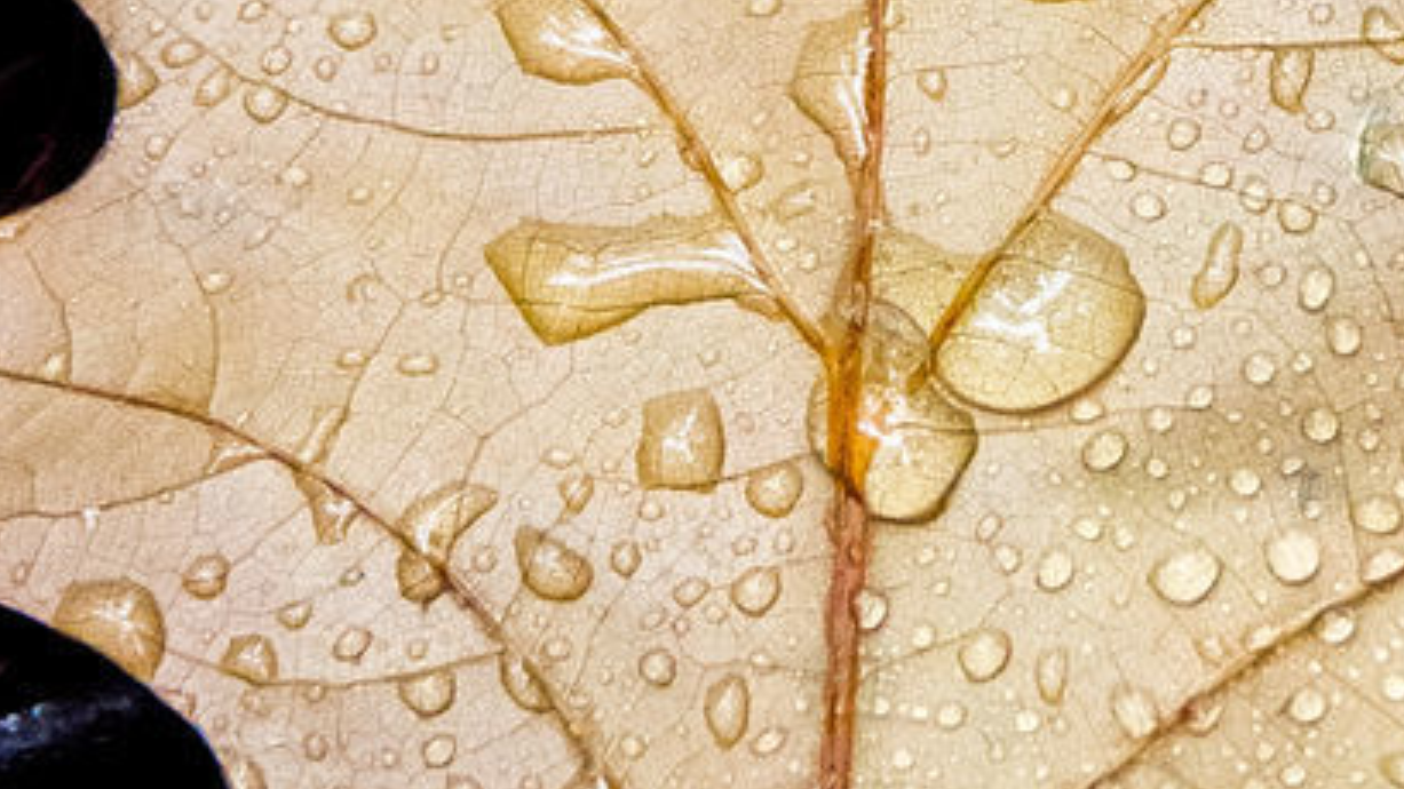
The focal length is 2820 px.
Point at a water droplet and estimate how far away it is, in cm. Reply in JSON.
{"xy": [619, 272], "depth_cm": 11.3}
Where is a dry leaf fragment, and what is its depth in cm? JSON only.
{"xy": [921, 70], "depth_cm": 11.3}
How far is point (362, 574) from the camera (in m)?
0.111
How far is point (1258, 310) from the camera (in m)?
0.109
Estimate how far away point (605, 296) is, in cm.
11.2
